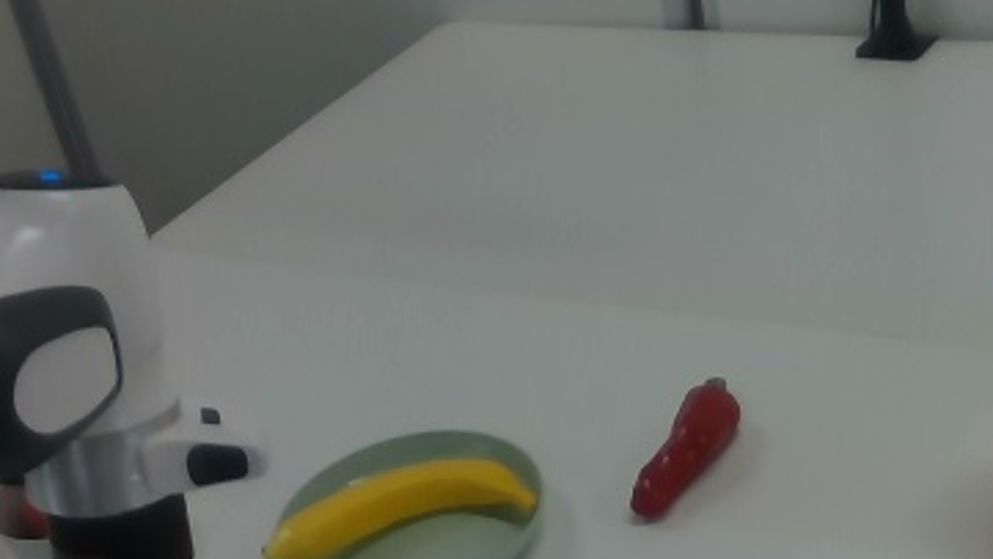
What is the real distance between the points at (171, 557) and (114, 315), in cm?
15.1
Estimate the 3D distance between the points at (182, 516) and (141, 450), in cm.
6.6
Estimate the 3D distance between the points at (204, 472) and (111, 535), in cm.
6.0
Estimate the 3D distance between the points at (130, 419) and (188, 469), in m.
0.04
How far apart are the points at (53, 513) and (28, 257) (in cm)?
17.5
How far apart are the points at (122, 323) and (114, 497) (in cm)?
9.6
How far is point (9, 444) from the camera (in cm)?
79.4
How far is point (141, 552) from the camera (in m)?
0.92
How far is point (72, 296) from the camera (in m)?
0.83
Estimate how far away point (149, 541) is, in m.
0.92
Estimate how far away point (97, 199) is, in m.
0.85
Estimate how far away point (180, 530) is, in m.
0.94
